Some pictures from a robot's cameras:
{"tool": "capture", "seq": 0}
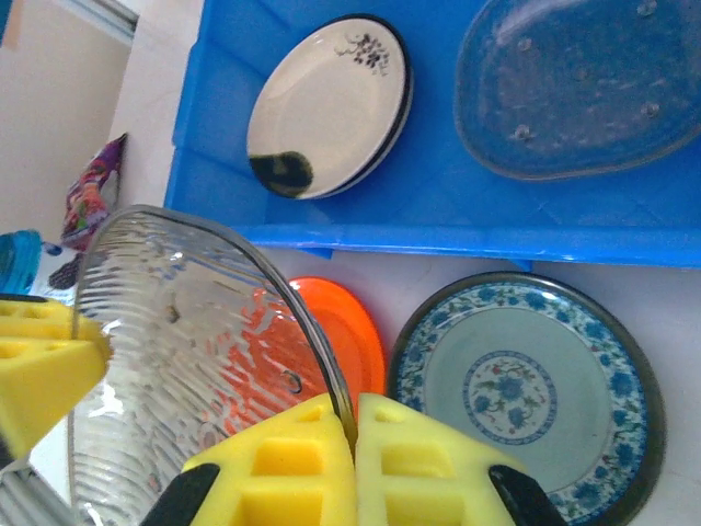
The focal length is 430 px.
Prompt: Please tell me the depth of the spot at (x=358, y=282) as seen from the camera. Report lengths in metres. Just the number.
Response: 0.333

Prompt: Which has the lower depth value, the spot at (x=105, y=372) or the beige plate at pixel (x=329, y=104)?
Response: spot at (x=105, y=372)

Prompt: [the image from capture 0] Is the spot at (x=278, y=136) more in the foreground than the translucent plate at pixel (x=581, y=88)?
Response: no

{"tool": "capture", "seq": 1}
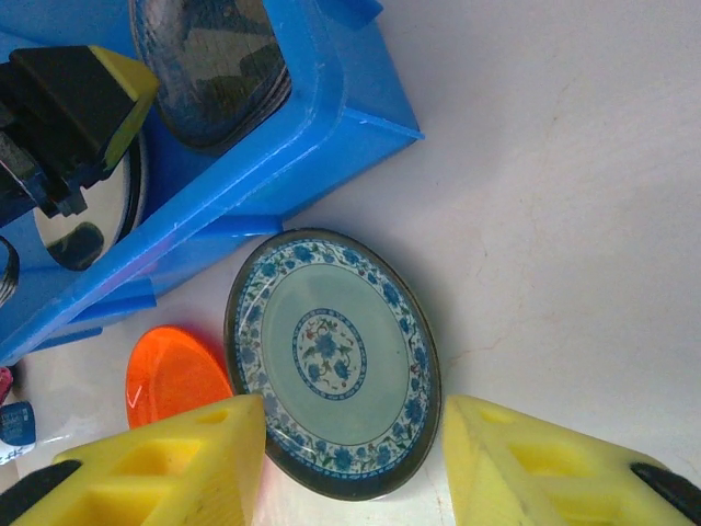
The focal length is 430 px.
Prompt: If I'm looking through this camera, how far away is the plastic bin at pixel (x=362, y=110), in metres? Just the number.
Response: 0.150

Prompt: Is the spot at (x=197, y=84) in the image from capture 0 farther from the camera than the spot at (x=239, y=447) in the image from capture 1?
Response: yes

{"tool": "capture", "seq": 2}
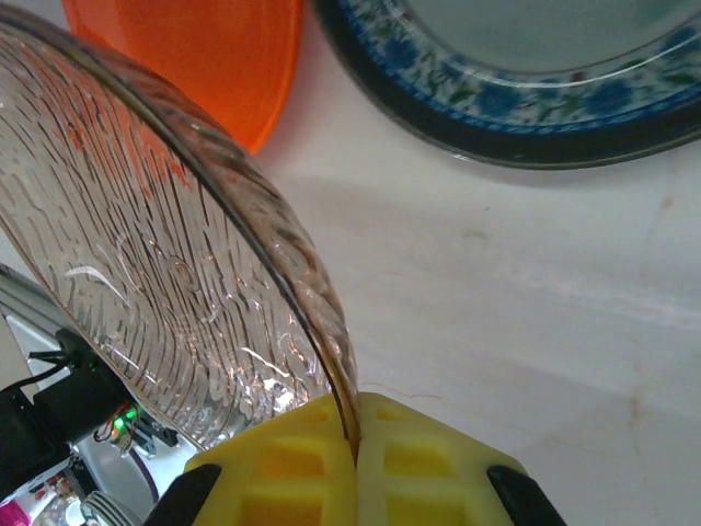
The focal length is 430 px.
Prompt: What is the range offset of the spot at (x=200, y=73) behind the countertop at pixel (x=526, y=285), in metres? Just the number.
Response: 0.042

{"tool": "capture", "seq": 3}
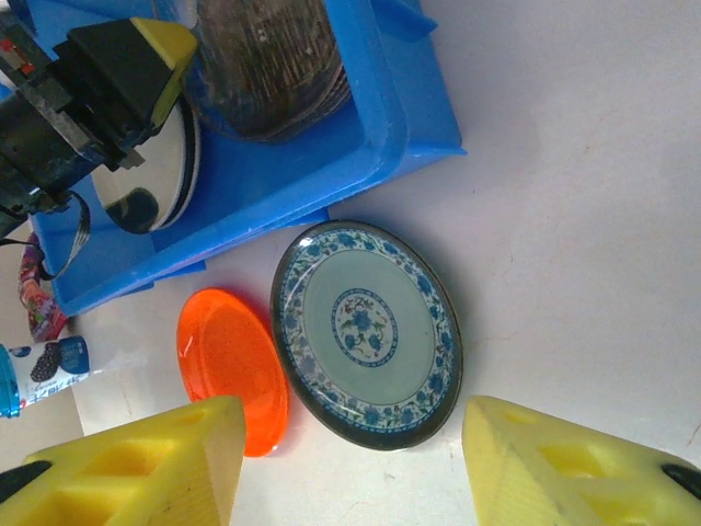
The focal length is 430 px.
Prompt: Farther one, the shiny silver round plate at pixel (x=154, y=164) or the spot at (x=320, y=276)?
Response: shiny silver round plate at pixel (x=154, y=164)

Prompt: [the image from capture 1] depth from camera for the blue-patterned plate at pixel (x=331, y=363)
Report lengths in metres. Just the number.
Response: 0.248

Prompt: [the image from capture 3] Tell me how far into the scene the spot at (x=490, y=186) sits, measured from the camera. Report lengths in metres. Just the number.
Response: 0.222

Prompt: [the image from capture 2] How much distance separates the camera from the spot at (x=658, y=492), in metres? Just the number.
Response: 0.157

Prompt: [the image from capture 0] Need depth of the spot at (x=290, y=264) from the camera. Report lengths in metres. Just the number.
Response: 0.377

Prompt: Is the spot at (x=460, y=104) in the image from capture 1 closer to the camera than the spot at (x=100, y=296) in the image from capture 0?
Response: no

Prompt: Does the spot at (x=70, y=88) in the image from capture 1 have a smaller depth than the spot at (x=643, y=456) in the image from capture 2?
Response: no

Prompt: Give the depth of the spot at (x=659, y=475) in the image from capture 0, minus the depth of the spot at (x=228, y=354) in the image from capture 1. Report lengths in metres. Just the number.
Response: -0.083

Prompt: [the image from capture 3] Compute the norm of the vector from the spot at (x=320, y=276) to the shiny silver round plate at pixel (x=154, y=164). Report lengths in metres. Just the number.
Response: 0.188

